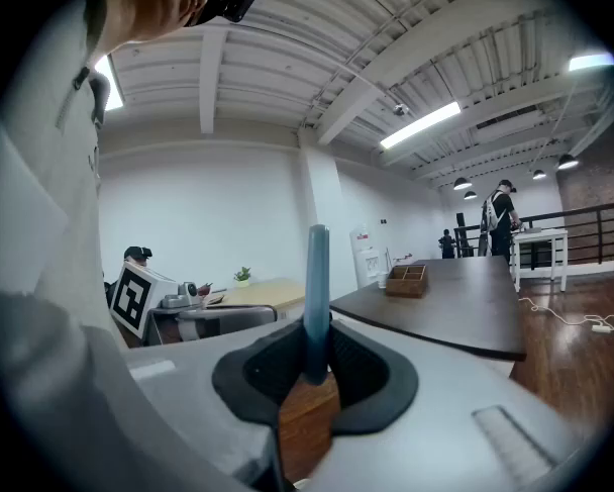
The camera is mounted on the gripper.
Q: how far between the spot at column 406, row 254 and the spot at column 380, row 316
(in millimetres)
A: about 3409 millimetres
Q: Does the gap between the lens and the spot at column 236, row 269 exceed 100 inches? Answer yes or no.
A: no
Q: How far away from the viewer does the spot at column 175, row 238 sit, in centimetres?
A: about 143.3 centimetres
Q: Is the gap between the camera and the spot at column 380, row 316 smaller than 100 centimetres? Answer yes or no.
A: yes
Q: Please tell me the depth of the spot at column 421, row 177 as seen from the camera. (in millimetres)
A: about 3556 millimetres
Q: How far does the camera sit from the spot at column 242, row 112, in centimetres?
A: about 156.1 centimetres
